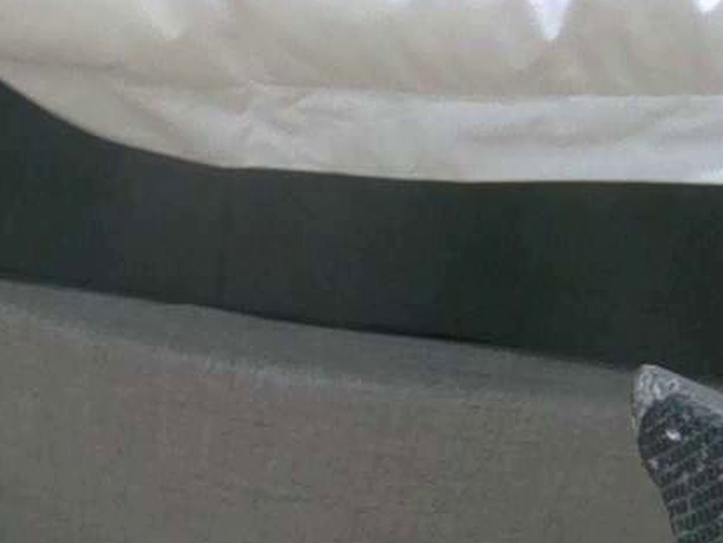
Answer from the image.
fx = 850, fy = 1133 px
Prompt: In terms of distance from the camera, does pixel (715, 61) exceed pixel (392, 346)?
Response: no

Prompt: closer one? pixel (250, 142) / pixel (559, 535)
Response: pixel (250, 142)

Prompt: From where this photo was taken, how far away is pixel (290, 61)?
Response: 47.7 cm

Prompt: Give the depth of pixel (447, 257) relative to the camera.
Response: 57.6 cm

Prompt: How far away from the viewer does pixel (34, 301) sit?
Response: 54.2 cm

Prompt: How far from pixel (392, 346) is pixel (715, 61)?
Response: 22.5 cm

